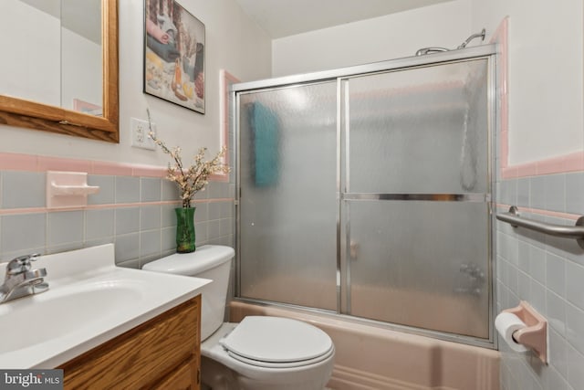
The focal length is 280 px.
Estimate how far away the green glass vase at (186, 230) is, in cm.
131.2
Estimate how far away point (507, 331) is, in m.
0.93
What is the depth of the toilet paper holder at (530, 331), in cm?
87.7
